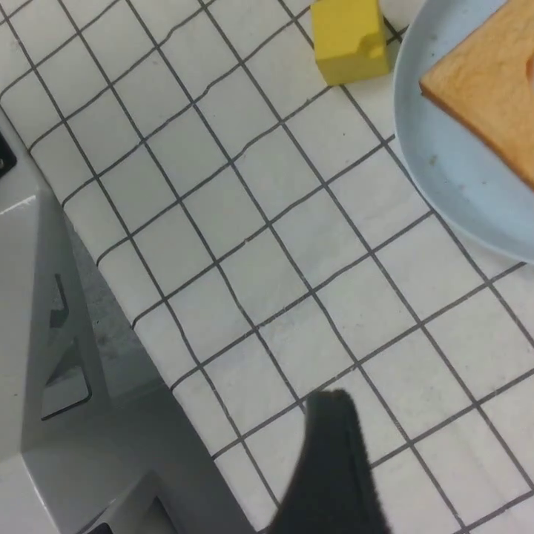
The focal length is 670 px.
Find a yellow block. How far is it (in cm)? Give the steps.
Pixel: (341, 65)
Opposite edges: (315, 44), (384, 33)
Span in pixels = sqrt((384 - 315)^2 + (44 - 33)^2) = 70 px
True span: about 3.8 cm
Distance = focal length * true span / span in pixels = 670 * 3.8 / 70 = 36.4 cm
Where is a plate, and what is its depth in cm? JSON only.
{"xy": [469, 186], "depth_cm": 37.0}
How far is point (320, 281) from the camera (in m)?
0.40
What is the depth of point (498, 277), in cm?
36.2
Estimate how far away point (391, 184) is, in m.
0.39
